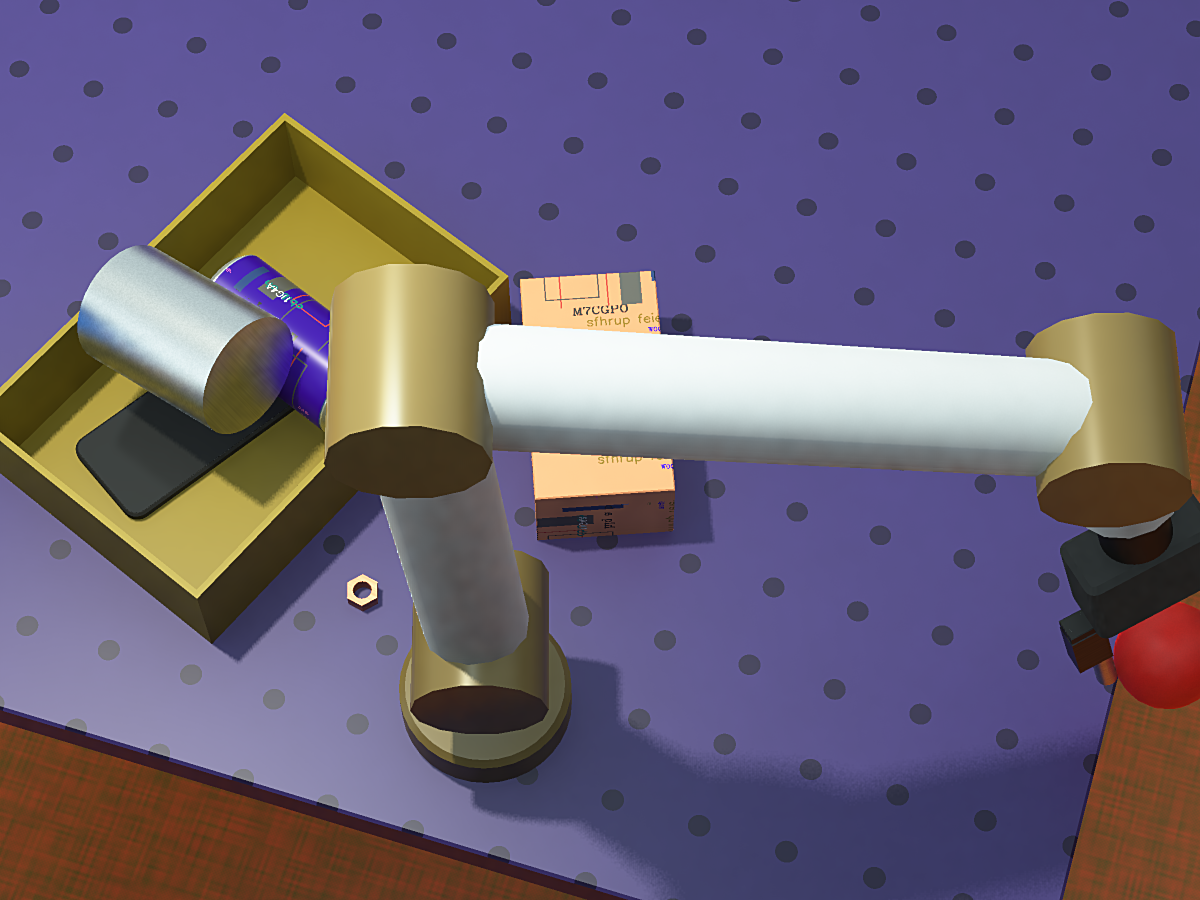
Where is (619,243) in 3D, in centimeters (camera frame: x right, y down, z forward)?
(1.4, -14.3, 198.4)

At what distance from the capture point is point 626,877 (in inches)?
70.18

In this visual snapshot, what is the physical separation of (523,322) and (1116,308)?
41.2cm

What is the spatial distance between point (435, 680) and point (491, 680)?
0.034m

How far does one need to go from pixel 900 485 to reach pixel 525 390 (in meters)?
0.541

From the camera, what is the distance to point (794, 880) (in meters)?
1.782

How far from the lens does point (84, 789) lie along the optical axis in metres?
2.475

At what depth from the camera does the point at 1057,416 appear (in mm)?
1512

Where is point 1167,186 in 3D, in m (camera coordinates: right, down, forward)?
(0.398, -0.185, 2.003)

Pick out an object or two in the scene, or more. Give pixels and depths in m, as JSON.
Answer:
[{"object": "nut", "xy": [361, 584], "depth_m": 1.865}]

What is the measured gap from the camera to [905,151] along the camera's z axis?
2.016m

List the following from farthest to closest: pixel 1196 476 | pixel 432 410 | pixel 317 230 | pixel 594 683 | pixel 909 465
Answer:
pixel 1196 476
pixel 317 230
pixel 594 683
pixel 909 465
pixel 432 410

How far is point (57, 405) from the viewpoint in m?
1.921

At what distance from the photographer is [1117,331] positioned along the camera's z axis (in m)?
1.535

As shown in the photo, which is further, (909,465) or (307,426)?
(307,426)

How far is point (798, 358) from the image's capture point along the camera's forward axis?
147.5 cm

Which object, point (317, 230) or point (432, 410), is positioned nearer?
point (432, 410)

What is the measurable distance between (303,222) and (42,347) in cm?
22.0
